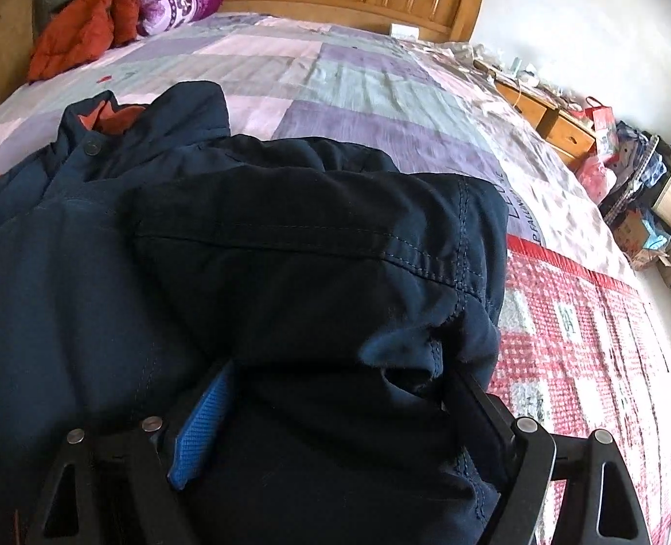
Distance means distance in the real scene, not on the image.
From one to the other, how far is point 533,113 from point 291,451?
1679mm

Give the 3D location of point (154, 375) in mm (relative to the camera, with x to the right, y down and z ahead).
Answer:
(-68, 38, 92)

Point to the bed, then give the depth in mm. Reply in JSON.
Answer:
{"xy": [373, 80], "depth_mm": 503}

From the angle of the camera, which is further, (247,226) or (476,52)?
(476,52)

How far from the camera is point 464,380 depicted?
89 mm

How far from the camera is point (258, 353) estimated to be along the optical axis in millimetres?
95

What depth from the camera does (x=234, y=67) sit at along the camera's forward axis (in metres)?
0.449

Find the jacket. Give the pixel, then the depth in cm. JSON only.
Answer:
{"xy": [276, 293], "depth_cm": 9.6}

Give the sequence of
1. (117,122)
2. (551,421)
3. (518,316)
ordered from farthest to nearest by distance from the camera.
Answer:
(117,122) > (518,316) > (551,421)

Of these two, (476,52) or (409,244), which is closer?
(409,244)

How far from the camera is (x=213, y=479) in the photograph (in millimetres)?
70

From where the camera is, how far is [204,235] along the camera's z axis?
106 millimetres

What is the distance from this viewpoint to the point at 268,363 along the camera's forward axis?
0.095 m

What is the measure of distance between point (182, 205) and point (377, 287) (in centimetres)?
8.7

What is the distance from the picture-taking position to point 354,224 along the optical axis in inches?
3.67

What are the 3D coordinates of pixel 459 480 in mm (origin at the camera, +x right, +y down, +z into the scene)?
(40, 67, 73)

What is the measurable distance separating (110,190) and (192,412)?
132mm

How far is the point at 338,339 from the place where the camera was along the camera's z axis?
85 mm

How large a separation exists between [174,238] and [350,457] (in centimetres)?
10.5
